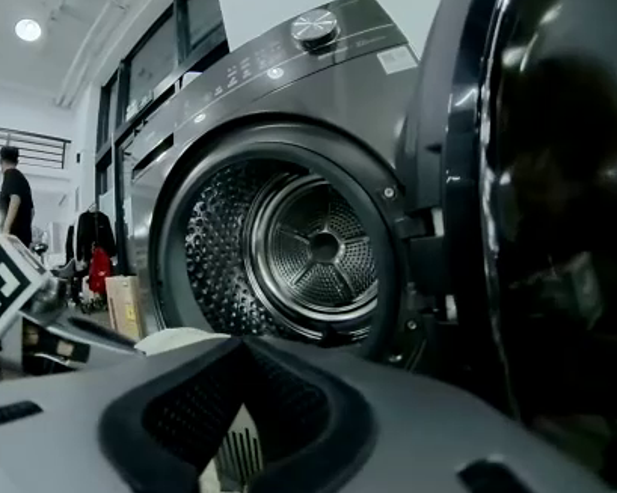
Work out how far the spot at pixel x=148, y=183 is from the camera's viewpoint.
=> about 36.5 centimeters
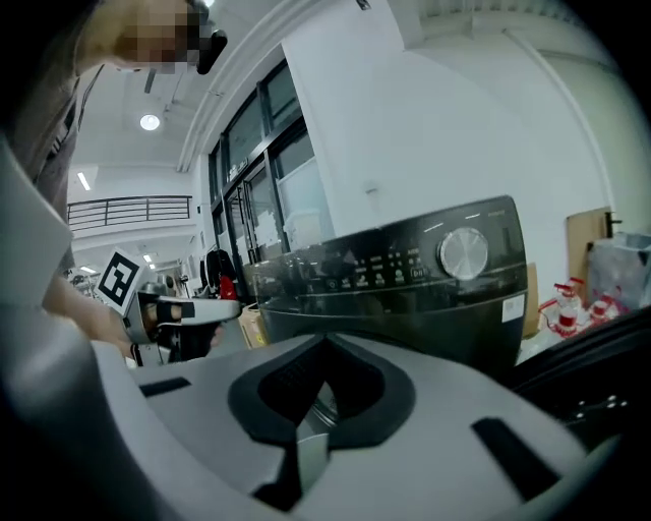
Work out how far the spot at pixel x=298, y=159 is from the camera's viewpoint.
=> about 176.7 centimeters
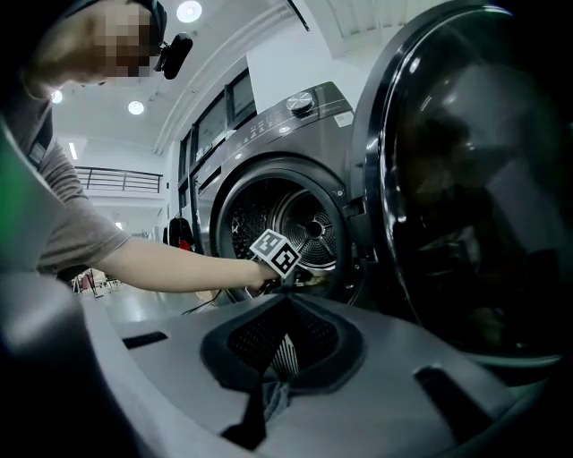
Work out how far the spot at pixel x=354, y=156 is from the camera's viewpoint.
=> about 16.0 centimeters
